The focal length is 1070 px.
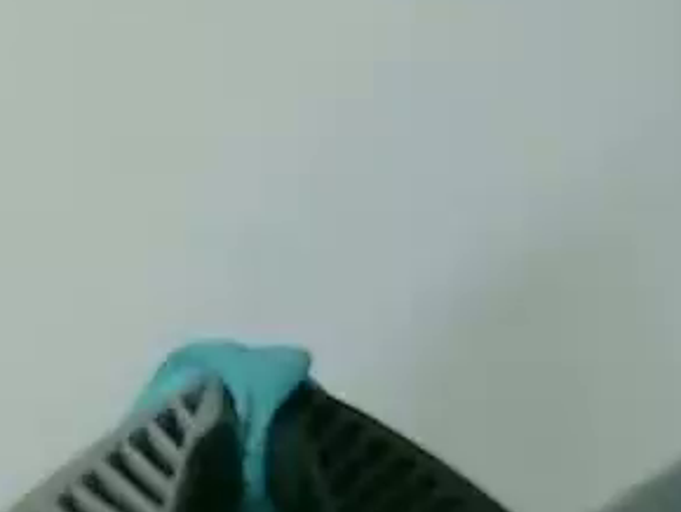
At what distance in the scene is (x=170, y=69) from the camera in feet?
1.397

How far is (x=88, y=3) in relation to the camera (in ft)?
1.350

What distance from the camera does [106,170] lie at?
0.433 meters

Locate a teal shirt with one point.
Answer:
[243,365]

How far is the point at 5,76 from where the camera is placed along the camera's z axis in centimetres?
41.4
